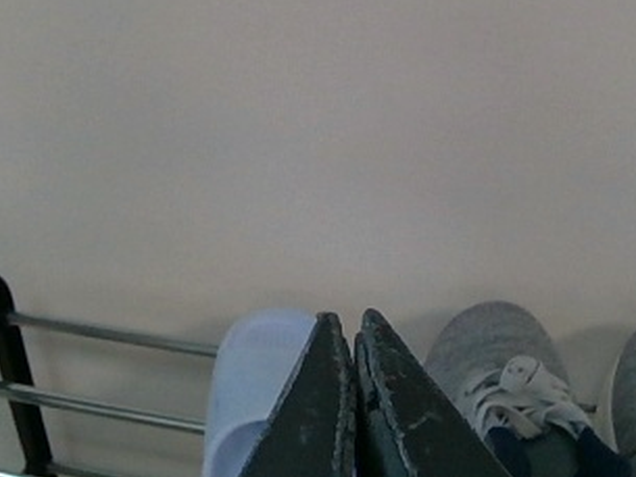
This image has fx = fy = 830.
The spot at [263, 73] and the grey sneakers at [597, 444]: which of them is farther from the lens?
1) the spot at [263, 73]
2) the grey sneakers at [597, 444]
1
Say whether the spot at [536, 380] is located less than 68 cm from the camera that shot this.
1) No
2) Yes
2
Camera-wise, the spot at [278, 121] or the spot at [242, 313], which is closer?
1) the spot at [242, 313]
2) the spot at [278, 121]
2
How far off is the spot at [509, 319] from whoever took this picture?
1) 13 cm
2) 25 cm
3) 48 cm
3
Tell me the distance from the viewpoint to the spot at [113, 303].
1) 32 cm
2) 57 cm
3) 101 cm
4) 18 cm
2
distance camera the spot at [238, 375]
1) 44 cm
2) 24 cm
1
